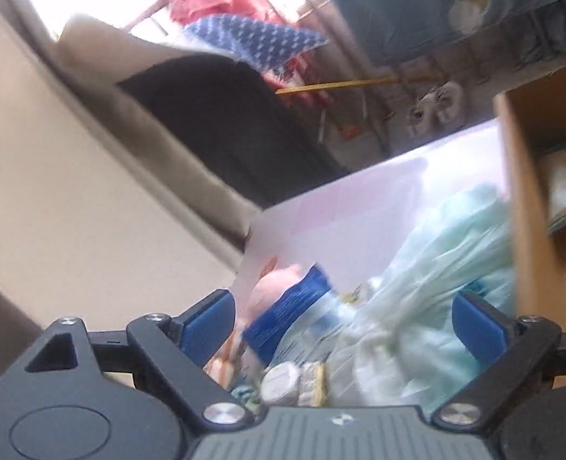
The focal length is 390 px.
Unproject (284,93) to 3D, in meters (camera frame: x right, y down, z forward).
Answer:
(-0.002, -0.559, 1.575)

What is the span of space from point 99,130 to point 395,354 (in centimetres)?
57.5

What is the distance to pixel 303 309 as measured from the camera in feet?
1.55

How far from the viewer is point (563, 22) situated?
1.03 m

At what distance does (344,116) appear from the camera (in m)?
1.70

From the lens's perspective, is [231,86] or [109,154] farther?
[231,86]

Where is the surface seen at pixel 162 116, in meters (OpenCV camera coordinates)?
(-0.248, -0.223, 0.758)

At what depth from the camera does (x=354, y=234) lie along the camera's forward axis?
24.51 inches

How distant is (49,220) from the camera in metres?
0.53

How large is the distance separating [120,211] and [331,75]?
1324mm

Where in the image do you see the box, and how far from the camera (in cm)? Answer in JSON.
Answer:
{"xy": [525, 196], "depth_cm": 29.2}

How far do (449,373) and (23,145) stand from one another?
62.8 centimetres

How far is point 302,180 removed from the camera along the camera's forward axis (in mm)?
1066

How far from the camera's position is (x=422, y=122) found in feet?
4.48

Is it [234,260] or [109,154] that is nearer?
[109,154]

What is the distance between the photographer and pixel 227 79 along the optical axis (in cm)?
93.1

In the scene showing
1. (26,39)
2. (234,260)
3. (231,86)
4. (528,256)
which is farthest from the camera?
(231,86)

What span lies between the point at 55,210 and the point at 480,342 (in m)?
0.60
